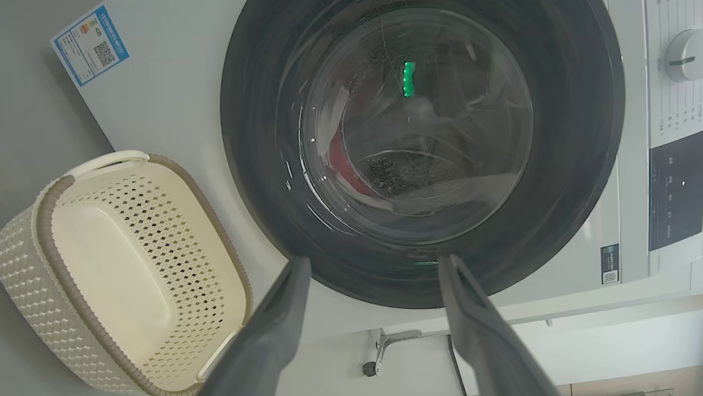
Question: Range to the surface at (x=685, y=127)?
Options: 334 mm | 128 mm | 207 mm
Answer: 334 mm

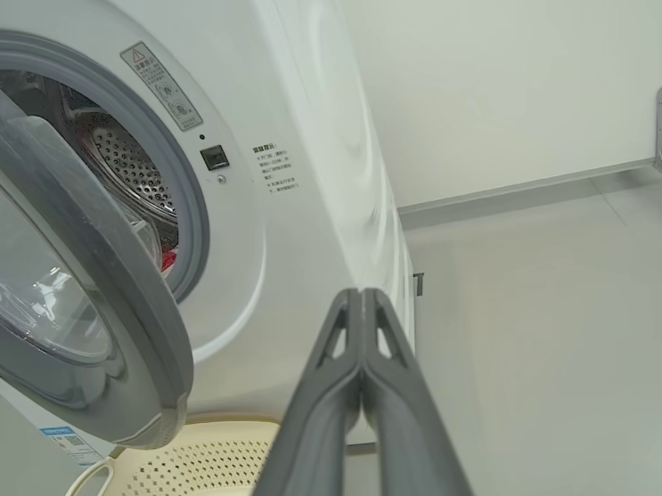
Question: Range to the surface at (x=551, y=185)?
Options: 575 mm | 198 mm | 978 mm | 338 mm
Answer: 978 mm

